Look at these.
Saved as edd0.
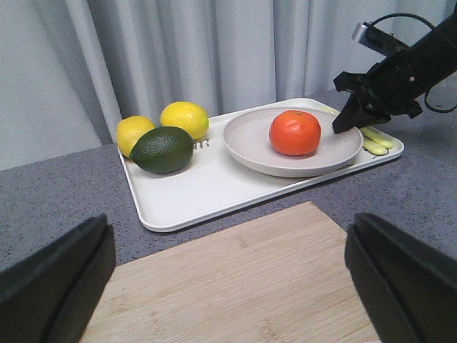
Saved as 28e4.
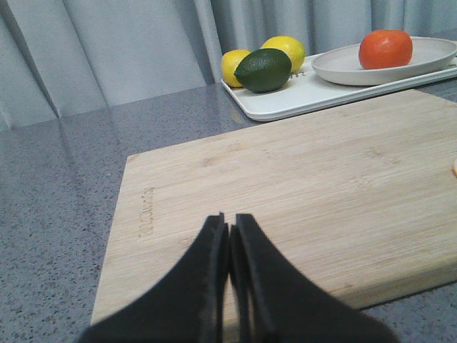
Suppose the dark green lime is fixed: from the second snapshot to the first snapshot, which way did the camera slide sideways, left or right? right
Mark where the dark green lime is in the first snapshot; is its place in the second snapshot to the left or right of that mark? right
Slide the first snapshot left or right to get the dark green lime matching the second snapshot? right
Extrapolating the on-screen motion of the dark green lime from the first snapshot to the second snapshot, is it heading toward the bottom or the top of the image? the top
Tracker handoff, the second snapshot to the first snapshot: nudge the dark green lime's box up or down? down
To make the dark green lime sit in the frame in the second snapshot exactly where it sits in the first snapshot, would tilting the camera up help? yes
